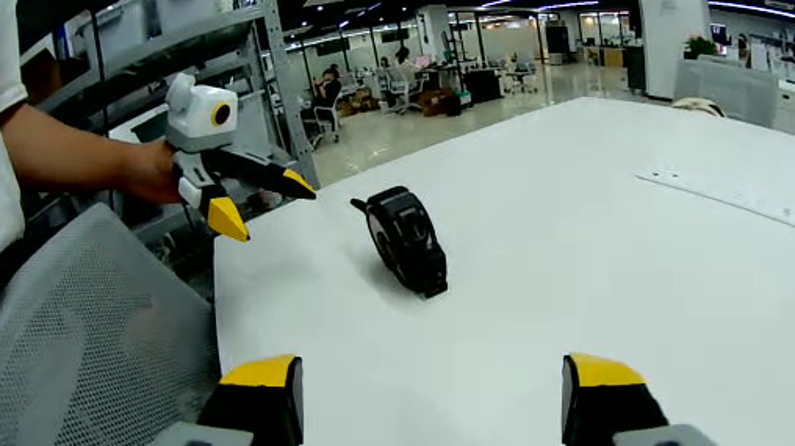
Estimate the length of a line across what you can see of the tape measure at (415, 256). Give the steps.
Physical span ≈ 10.7 cm
Edges: (381, 192), (435, 293)
Span in the image = √((435 − 381)² + (293 − 192)²) = 115 px
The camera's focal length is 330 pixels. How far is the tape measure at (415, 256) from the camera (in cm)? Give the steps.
Depth = focal length × physical span / span in the image = 330 × 10.7 / 115 = 30.7 cm
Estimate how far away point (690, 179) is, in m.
0.394
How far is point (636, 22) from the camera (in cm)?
415.4
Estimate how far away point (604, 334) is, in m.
0.216
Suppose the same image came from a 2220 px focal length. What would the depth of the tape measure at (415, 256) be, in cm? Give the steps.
Depth = focal length × physical span / span in the image = 2220 × 10.7 / 115 = 206.6 cm
